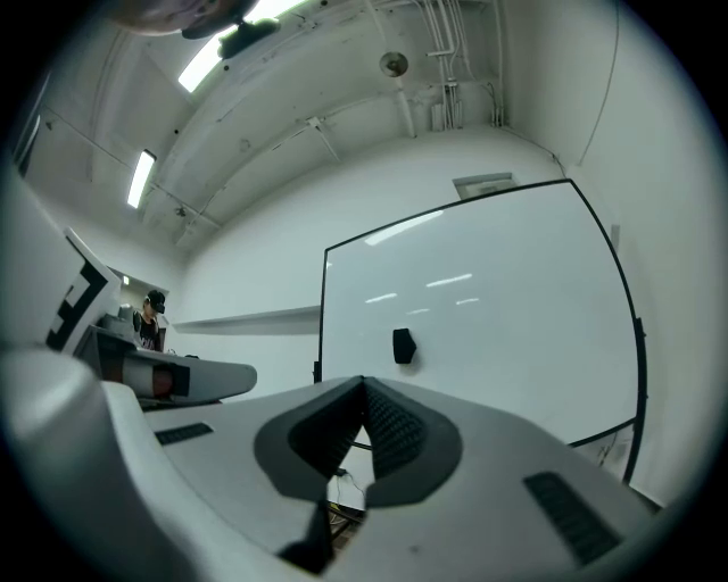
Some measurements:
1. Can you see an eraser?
Yes
